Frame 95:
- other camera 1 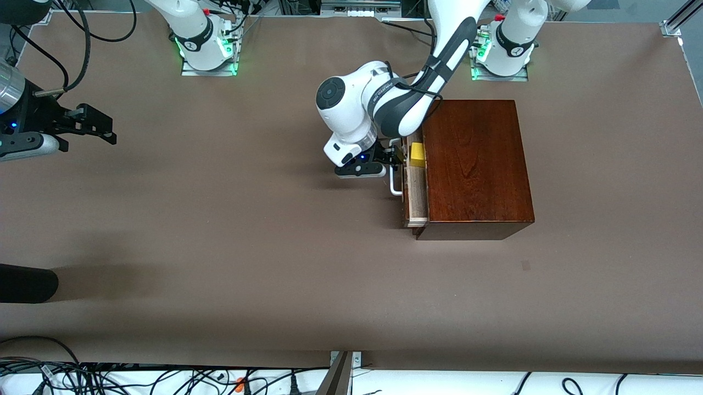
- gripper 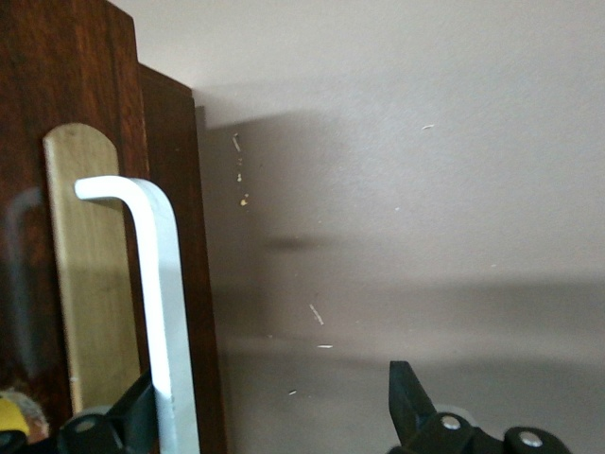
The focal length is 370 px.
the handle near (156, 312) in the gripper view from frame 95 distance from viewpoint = 0.126 metres
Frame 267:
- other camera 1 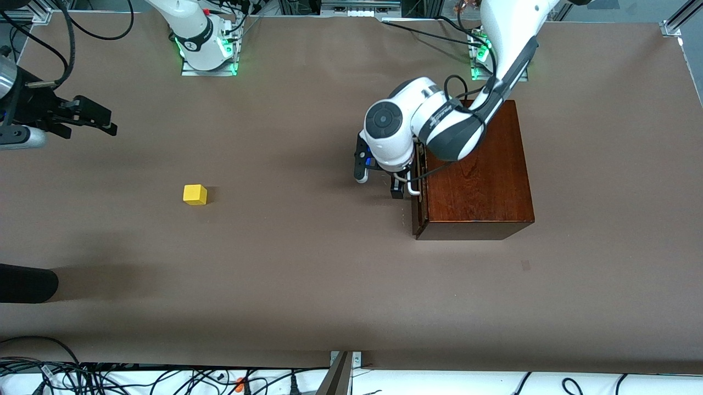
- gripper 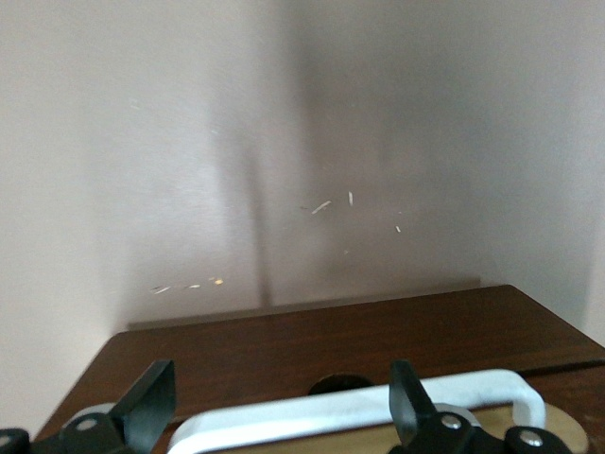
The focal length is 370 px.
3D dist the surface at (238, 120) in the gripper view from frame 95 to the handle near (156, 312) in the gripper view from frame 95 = 0.187 metres
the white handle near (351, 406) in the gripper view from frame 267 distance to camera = 0.160 metres
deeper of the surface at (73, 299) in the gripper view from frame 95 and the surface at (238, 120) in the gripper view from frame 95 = The surface at (238, 120) in the gripper view from frame 95
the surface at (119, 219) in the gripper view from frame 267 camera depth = 0.271 metres
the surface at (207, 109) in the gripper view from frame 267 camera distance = 0.257 metres
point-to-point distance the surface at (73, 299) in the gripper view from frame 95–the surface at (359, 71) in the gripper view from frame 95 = 0.210 metres
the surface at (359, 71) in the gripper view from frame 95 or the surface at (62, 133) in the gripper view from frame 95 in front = The surface at (62, 133) in the gripper view from frame 95
